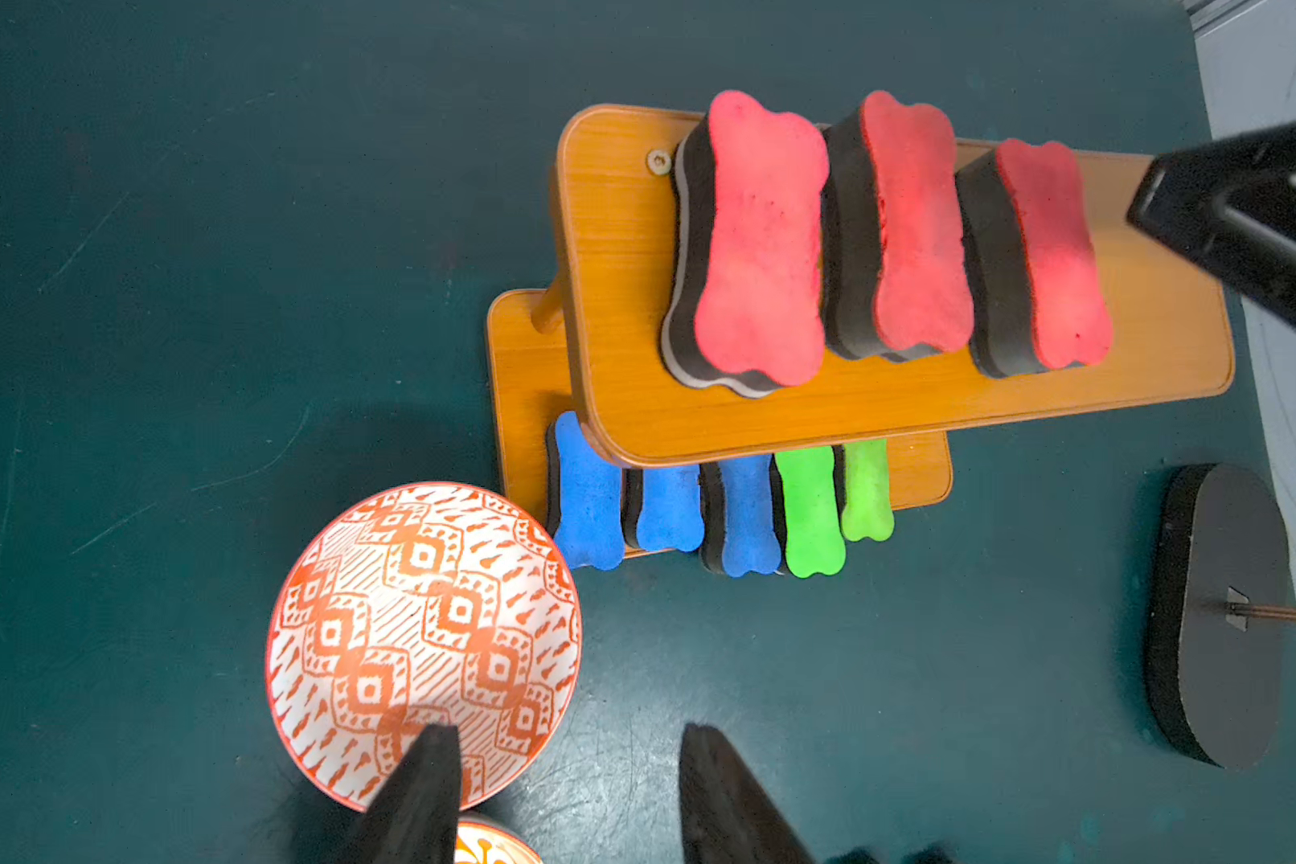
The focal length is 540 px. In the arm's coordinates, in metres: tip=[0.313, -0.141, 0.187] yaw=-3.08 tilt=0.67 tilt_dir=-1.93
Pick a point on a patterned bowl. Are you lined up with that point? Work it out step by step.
Patterned bowl: pixel (428, 610)
Going straight down, the gripper lands at: (465, 619)
Gap right in the picture ≈ -0.017 m
Gap up in the picture ≈ 0.004 m
Picture right, in the arm's axes = (cos(yaw), sin(yaw)) = (cos(-3.08), sin(-3.08)) = (-0.998, -0.062)
Picture up, in the arm's axes = (-sin(yaw), cos(yaw)) = (0.062, -0.998)
Move = gap right × picture right + gap up × picture up = -0.017 × (-0.998, -0.062) + 0.004 × (0.062, -0.998) = (0.017, -0.003) m
Goal = tip + move = (0.313, -0.141) + (0.017, -0.003) = (0.330, -0.144) m
Distance to move = √(0.017² + (-0.003)²) = 0.017 m
Lined up (within 0.02 m)? 0.017 < 0.02, so yes
